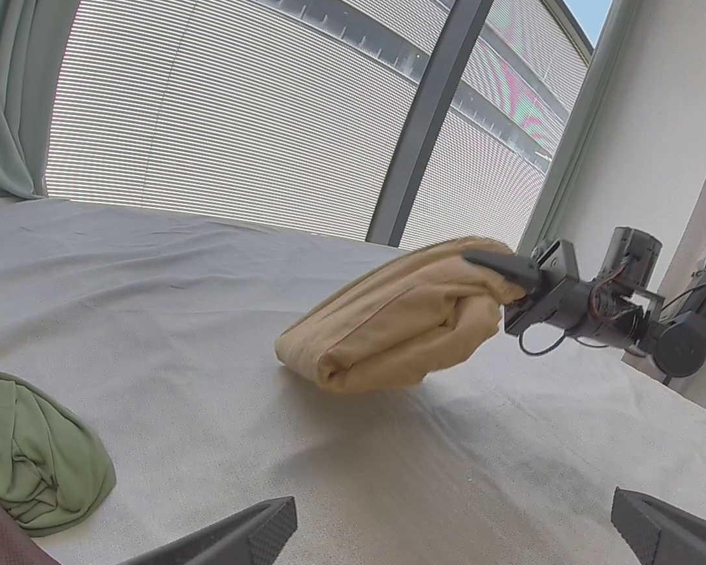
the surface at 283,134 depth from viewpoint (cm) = 123.6
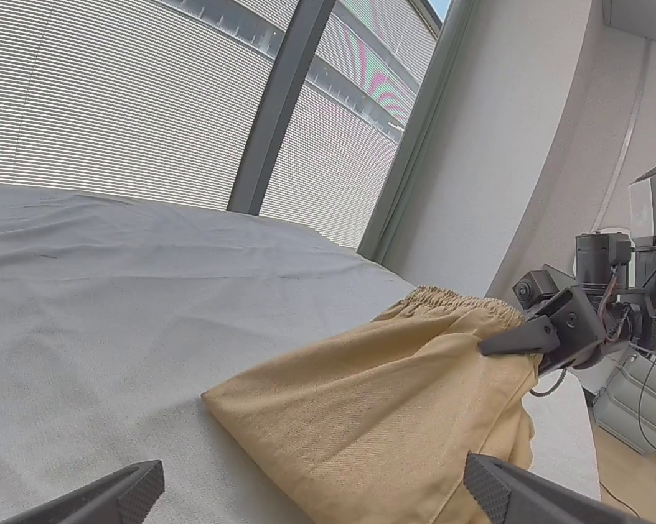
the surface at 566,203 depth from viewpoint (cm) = 221.0
